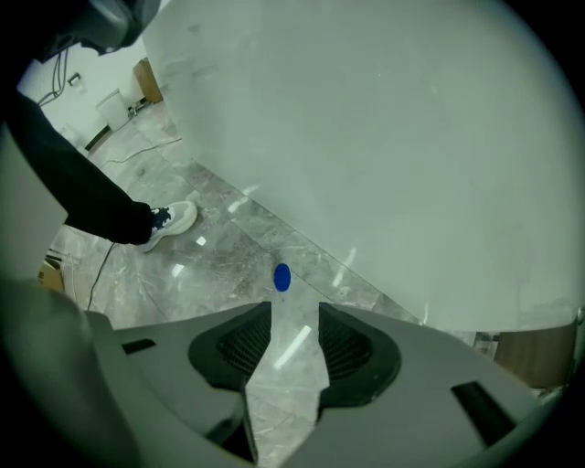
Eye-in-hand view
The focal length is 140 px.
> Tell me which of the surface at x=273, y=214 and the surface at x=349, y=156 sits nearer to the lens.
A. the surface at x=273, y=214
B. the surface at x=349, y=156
B. the surface at x=349, y=156
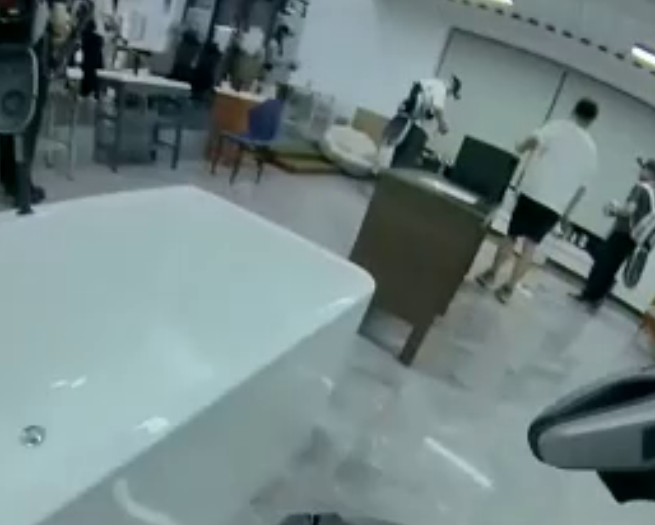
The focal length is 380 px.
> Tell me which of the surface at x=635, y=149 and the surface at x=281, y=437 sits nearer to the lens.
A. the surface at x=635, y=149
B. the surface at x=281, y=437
B. the surface at x=281, y=437
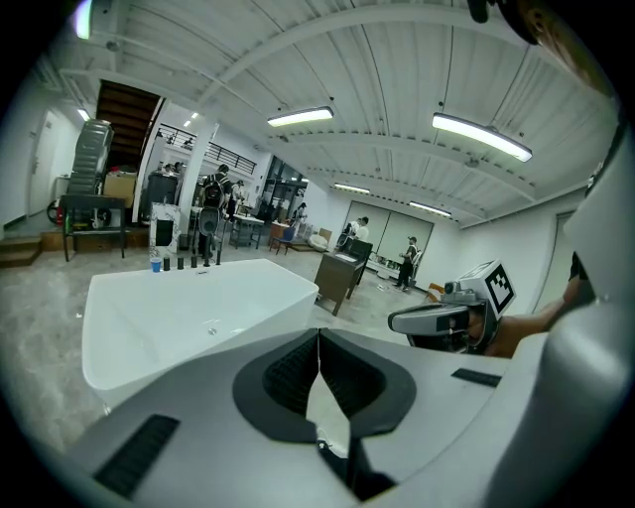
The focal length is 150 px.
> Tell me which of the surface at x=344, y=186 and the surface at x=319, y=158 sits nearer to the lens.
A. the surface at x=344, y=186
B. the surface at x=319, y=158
B. the surface at x=319, y=158
